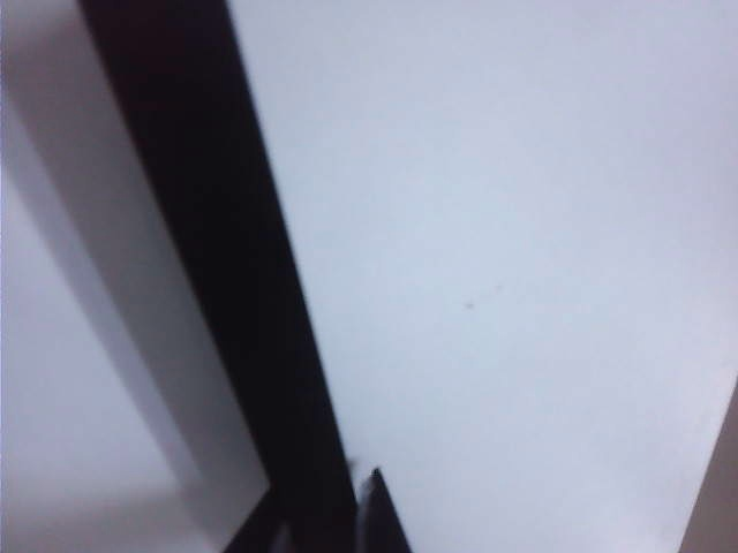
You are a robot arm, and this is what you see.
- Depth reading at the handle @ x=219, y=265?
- Around 0.082 metres.
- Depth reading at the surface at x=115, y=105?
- Around 0.070 metres.
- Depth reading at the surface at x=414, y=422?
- Around 0.106 metres.
